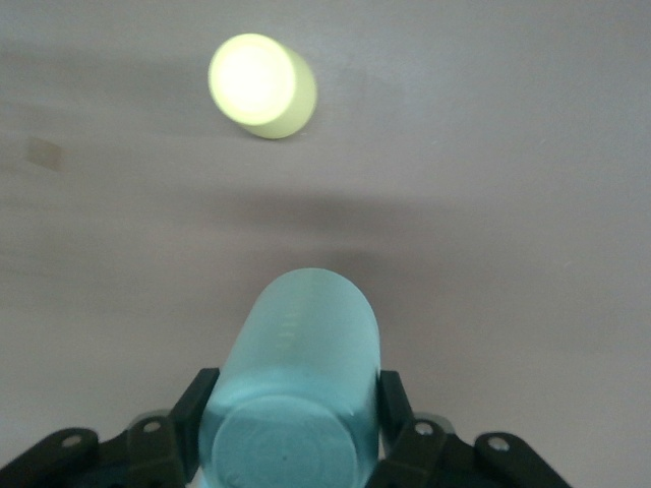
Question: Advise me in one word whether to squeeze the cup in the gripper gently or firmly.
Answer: Gently

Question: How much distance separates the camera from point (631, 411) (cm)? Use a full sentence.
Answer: The z-distance from the camera to point (631, 411) is 40.8cm.

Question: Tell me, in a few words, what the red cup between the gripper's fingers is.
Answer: It's light blue, not red.

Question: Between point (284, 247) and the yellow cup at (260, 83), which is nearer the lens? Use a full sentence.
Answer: Comparing how far the yellow cup at (260, 83) and point (284, 247) are from the camera, the nearer is the yellow cup at (260, 83).

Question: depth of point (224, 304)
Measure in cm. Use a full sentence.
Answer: The camera sees point (224, 304) at a depth of 38.5cm.

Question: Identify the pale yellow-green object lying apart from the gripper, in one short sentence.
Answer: It looks like a small plastic cup.

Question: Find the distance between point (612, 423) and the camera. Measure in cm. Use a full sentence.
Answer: Point (612, 423) lies at roughly 41.3cm from the camera.

